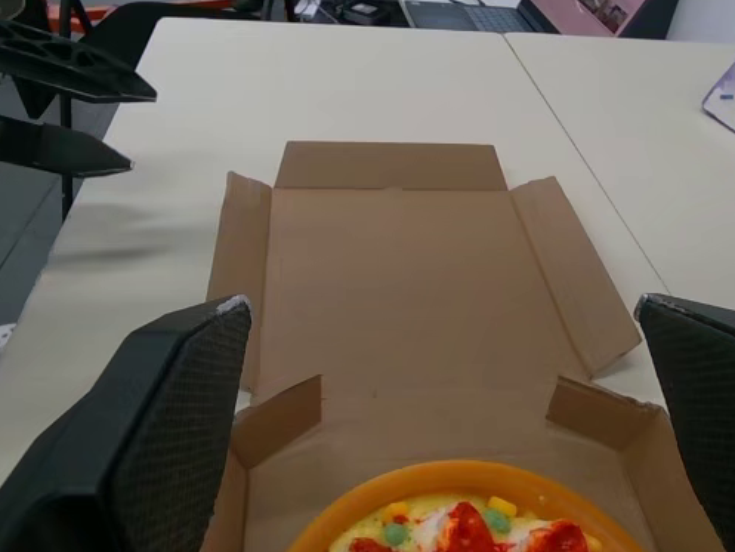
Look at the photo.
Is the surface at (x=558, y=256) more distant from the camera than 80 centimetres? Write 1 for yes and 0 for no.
0
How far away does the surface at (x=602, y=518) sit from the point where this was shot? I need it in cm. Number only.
22.2
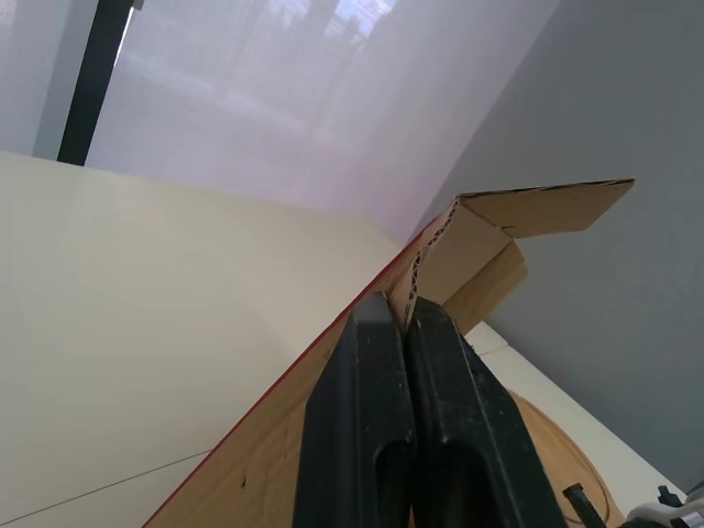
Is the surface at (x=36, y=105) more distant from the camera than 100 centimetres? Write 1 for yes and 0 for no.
0
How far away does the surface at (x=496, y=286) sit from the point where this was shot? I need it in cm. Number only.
17.0
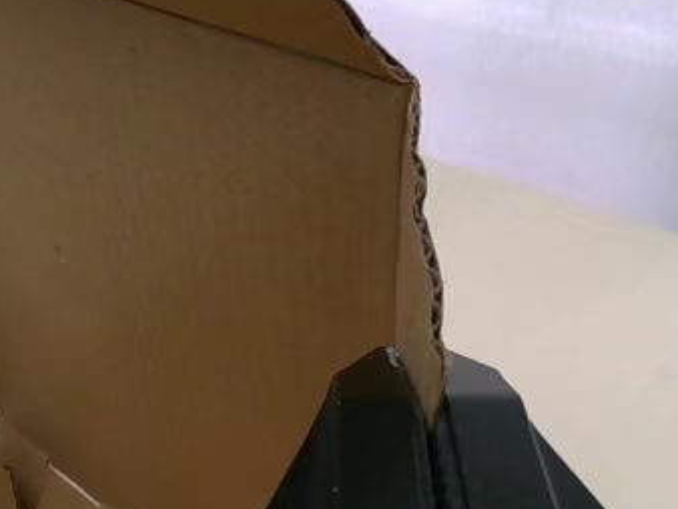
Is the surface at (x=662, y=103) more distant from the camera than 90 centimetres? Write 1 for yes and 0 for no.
0
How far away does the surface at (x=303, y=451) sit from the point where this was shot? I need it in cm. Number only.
7.2
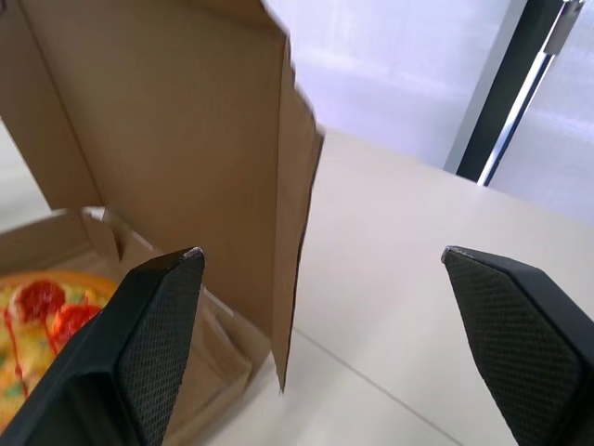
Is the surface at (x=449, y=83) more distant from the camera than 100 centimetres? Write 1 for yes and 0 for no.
0
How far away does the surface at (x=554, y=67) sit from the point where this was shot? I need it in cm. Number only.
55.1
